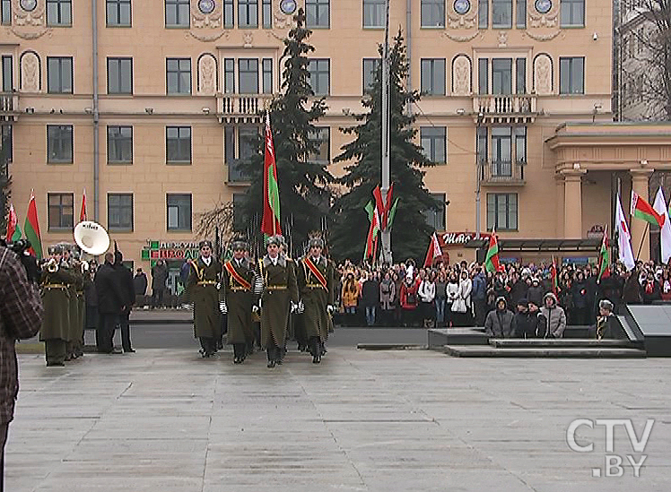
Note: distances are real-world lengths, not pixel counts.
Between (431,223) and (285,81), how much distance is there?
1457cm

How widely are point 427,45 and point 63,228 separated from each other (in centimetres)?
1870

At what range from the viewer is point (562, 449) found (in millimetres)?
9406

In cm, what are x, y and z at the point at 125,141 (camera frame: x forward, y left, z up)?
(5375, 962, 480)

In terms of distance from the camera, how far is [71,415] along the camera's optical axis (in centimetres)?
1144

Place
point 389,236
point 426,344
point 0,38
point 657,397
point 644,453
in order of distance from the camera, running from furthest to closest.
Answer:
point 0,38 → point 389,236 → point 426,344 → point 657,397 → point 644,453

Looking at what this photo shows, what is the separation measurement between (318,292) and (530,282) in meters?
11.1

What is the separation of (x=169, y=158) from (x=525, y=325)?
35.1m

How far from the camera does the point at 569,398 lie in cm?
1285

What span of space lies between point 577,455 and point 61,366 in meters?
9.80

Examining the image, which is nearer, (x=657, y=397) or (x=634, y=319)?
(x=657, y=397)

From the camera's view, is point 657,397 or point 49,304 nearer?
point 657,397

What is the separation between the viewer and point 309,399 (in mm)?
12773

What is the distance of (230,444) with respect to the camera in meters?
9.68

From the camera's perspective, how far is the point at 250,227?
135 feet

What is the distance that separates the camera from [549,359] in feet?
61.0

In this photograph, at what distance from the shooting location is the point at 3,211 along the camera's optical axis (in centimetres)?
5031

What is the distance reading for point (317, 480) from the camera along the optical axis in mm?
8141

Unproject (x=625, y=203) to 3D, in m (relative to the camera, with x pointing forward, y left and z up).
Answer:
(55.12, -13.61, 1.98)

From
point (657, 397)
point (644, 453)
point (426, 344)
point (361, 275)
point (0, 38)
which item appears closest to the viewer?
point (644, 453)

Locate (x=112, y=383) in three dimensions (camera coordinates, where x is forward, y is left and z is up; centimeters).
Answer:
(1456, 276, -170)

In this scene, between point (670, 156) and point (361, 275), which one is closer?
point (361, 275)

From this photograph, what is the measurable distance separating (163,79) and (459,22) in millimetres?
13807
